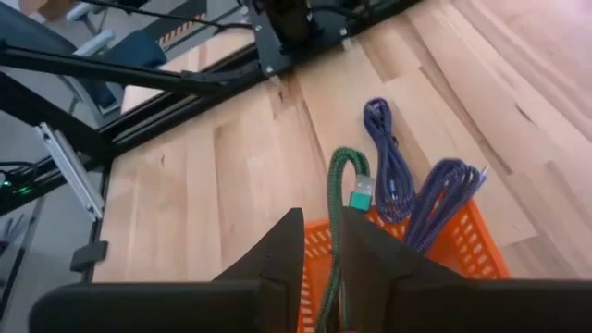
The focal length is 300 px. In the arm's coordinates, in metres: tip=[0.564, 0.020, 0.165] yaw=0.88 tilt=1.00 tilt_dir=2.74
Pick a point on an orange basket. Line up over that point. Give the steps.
Orange basket: at (465, 251)
Where the gripper would land: (392, 298)
Offset right in the picture: about 0.060 m
Offset up in the picture: about 0.025 m
Picture right, in the arm's axes = (cos(yaw), sin(yaw)) = (cos(0.88), sin(0.88)) = (0.637, 0.771)
Picture up, in the arm's axes = (-sin(yaw), cos(yaw)) = (-0.771, 0.637)
Move = offset right * picture right + offset up * picture up = 0.060 * (0.637, 0.771) + 0.025 * (-0.771, 0.637) = (0.019, 0.062) m
New position = tip + move = (0.564, 0.020) + (0.019, 0.062) = (0.583, 0.082) m
Length of the move = sqrt(0.019^2 + 0.062^2) = 0.065 m
Lined up before the move (within 0.02 m)? 0.065 >= 0.02, so no
